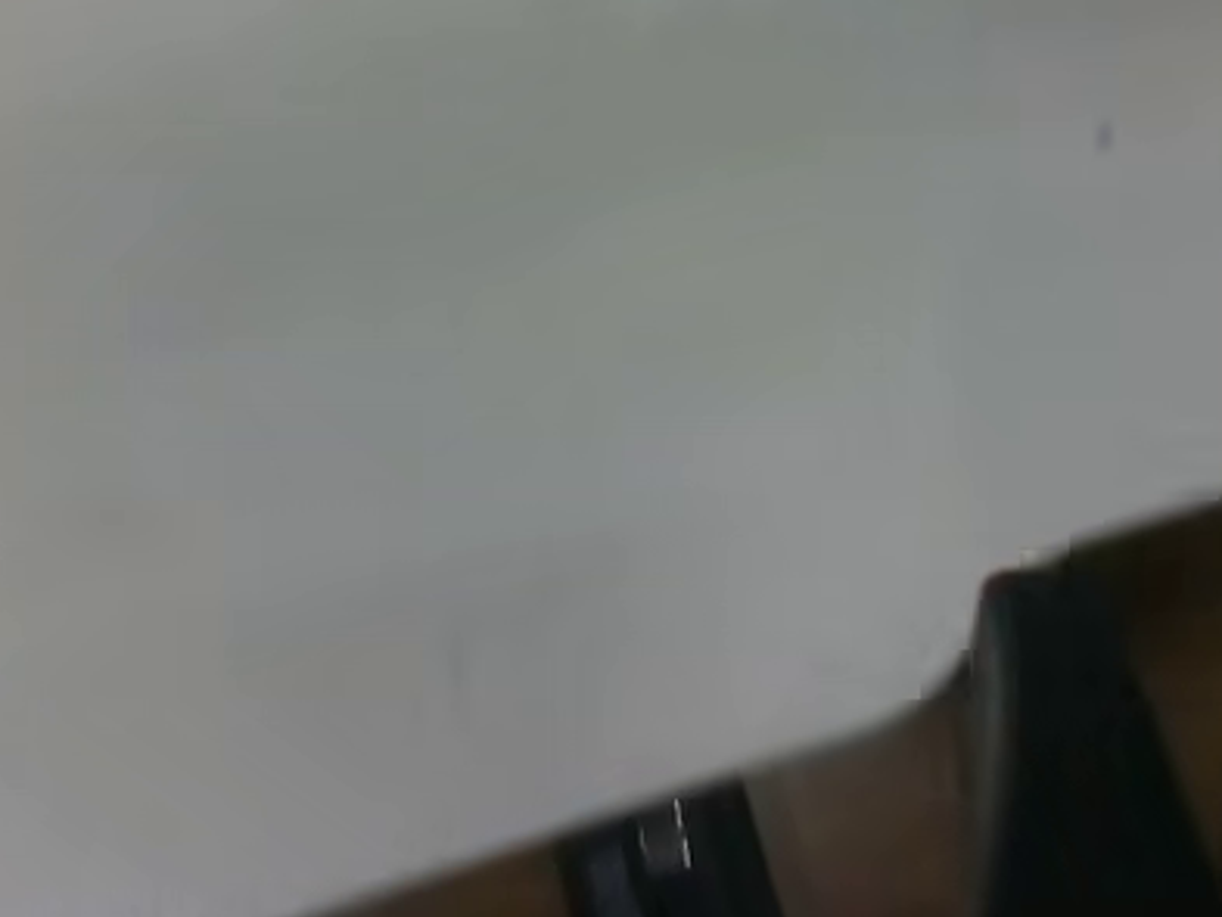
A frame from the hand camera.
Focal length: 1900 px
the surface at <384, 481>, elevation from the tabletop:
0.0 cm
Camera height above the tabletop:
42.8 cm
